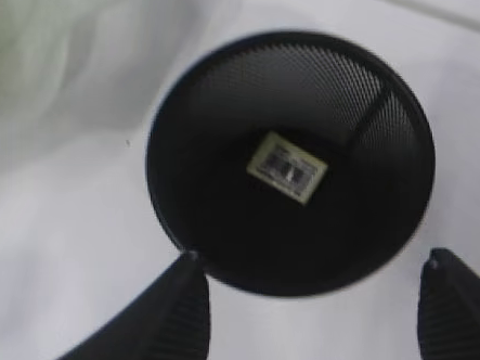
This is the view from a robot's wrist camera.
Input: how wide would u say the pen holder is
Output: 81 mm, roughly.
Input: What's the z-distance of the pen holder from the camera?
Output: 244 mm, roughly.
